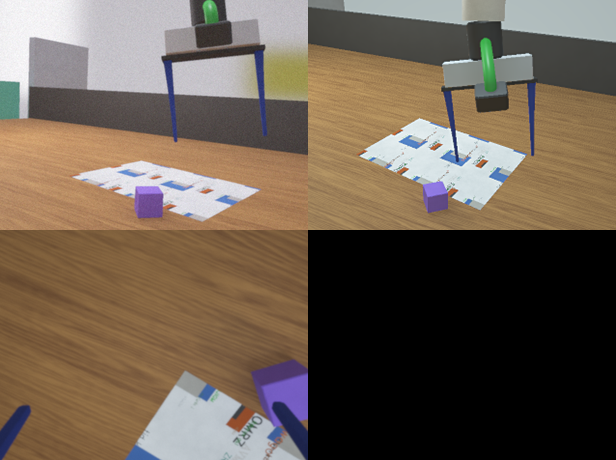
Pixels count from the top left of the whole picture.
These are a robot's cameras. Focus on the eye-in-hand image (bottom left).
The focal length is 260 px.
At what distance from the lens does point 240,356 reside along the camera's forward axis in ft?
0.721

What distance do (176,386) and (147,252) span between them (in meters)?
0.114

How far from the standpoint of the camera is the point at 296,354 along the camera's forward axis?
0.214 m

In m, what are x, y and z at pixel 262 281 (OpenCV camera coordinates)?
(0.082, -0.048, 0.206)

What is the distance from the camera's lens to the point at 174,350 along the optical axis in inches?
8.87

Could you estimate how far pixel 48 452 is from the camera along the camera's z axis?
26.4 centimetres

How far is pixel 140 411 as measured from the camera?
24.1 centimetres

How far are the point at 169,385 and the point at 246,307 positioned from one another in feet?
0.296

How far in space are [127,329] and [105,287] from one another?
0.130 feet

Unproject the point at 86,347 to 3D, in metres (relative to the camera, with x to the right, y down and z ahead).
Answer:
(-0.060, 0.002, 0.234)

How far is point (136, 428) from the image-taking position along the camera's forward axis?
0.806 ft

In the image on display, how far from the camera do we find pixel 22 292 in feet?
0.757

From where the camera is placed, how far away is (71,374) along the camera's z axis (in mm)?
242

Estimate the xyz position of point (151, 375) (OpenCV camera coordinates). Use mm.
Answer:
(-2, 27, 233)

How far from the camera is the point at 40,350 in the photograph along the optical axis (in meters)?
0.241
